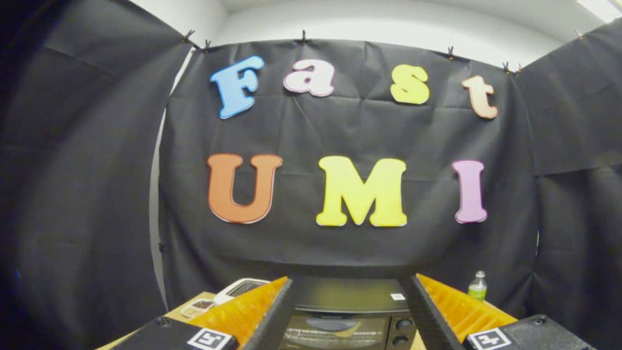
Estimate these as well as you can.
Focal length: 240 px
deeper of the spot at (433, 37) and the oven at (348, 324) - The spot at (433, 37)
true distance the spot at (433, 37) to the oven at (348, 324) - 167.6 cm
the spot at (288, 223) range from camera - 89.7 cm
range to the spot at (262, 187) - 94.9 cm
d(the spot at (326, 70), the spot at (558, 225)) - 136.4 cm
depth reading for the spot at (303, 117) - 103.0 cm
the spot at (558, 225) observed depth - 60.2 cm
